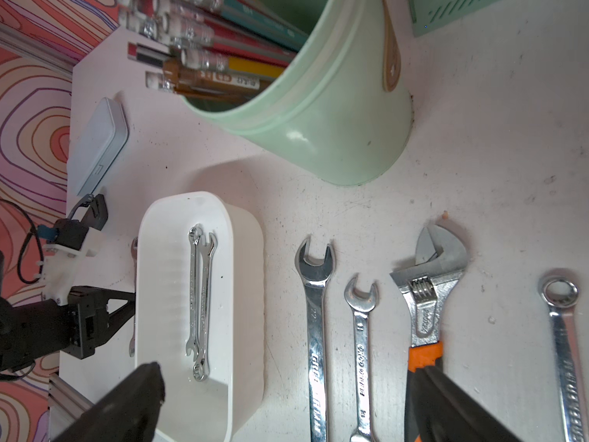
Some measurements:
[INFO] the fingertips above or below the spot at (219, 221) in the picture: Below.
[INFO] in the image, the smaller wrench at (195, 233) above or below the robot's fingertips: Above.
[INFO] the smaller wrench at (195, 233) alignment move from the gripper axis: 14.1 cm to the left, 7.7 cm down.
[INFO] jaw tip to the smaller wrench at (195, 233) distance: 31.0 cm.
